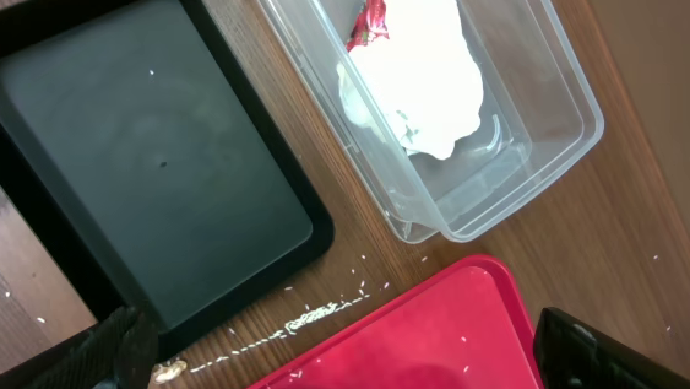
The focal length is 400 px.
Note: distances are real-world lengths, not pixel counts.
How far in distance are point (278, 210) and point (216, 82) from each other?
124 millimetres

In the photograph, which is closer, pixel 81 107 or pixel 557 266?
pixel 81 107

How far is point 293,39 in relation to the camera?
1.178ft

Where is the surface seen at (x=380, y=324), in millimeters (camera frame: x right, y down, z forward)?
(35, 126, 389)

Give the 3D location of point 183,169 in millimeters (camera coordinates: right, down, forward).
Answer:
(-137, -21, 336)

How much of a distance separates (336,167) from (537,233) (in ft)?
0.811

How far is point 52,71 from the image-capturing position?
30.7 centimetres

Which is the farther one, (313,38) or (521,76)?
(521,76)

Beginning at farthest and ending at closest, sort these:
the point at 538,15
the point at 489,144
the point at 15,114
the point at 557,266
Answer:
the point at 557,266 → the point at 489,144 → the point at 538,15 → the point at 15,114

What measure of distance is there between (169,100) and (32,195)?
0.407 feet

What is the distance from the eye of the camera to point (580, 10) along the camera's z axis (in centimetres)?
46.7

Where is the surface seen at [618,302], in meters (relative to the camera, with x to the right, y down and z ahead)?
(0.335, 0.132, 0.485)

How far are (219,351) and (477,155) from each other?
0.314m

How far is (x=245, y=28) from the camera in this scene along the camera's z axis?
35.2cm

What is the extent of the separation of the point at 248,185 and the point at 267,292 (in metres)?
0.095

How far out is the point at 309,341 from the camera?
37.1 cm

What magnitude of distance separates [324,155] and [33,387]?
320mm

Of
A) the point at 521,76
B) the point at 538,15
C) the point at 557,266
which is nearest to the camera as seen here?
the point at 538,15

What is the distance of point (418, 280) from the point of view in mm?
403

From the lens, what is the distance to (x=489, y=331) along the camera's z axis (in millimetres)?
426

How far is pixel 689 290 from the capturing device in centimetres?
52.1

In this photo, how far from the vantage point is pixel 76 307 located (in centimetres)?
31.5
